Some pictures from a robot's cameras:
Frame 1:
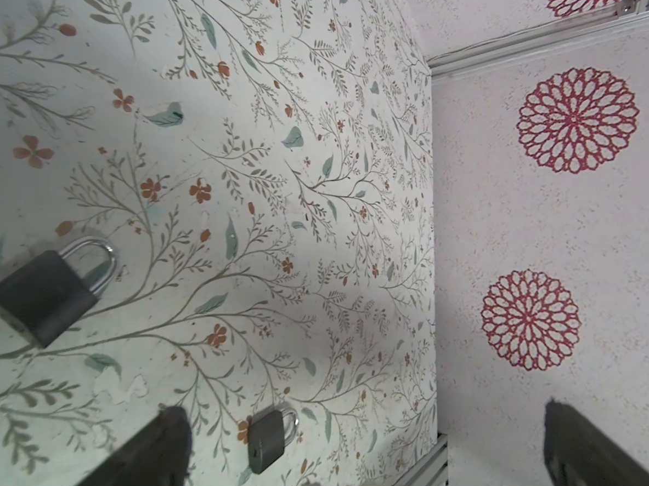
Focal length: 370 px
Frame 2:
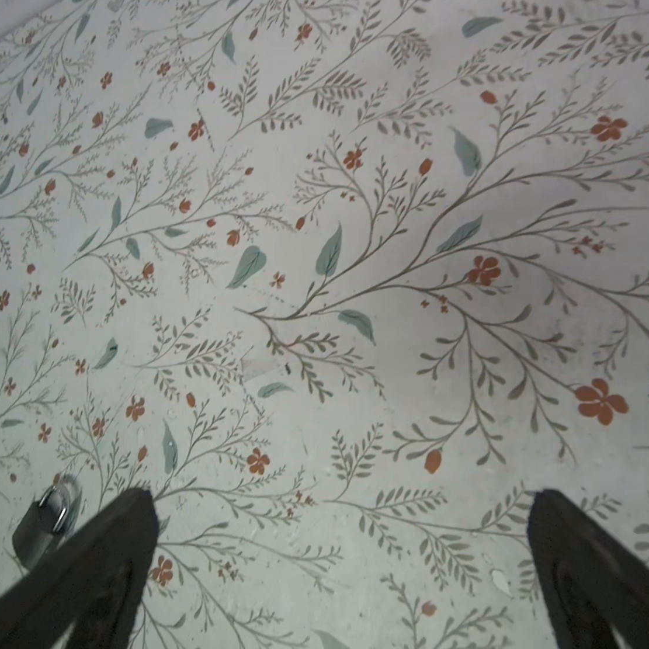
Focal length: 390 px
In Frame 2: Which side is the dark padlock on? left
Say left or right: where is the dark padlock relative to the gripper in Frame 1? left
